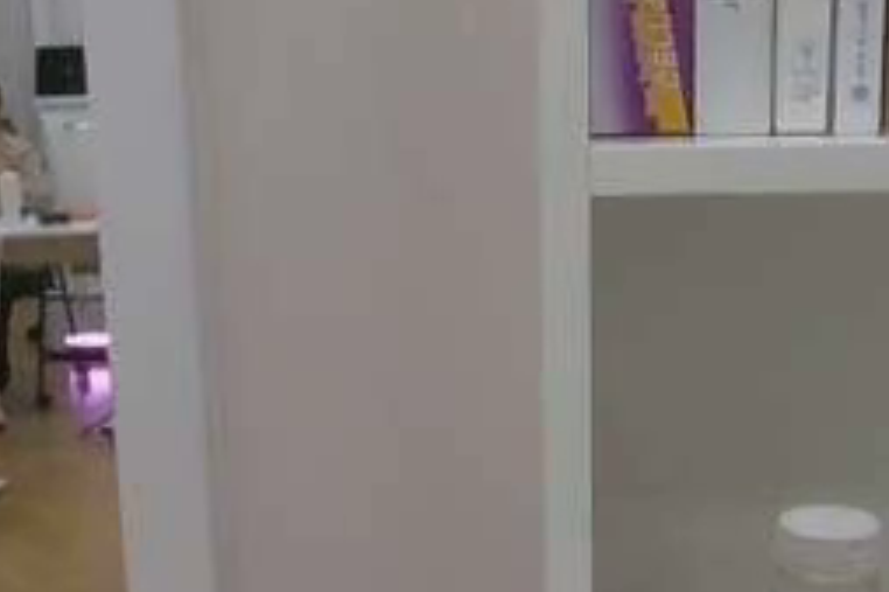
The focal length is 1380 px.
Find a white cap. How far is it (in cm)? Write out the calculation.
Location: (817, 537)
Edges: (775, 539), (880, 539)
Size in the image = 880 - 775 = 105 px
Real size: about 3.9 cm
Distance from the camera = focal length * real size / size in the image = 1380 * 3.9 / 105 = 51.3 cm
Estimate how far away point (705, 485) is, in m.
0.769
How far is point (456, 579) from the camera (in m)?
0.798
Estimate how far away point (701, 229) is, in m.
0.736
